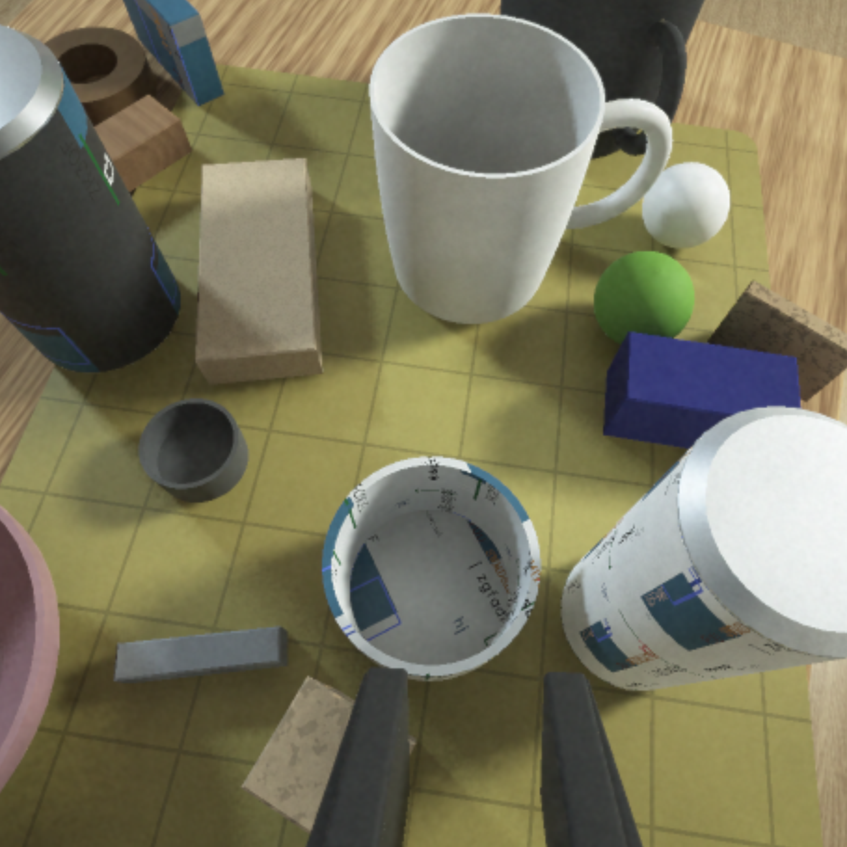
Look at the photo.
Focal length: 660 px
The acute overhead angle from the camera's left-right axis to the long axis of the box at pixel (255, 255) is 83°.
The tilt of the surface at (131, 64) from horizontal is 1°.
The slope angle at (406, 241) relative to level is 86°.
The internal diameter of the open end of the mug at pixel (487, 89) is 8.2 cm.
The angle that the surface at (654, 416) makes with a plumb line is 0°.
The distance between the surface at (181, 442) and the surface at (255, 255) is 8.8 cm.
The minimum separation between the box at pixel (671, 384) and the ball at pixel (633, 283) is 0.5 cm.
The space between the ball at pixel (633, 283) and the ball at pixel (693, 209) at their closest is 2.2 cm.
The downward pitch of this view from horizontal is 66°.
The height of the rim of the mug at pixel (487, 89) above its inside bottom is 9.2 cm.
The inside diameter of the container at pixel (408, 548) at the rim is 6.3 cm.
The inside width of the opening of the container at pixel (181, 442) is 3.4 cm.
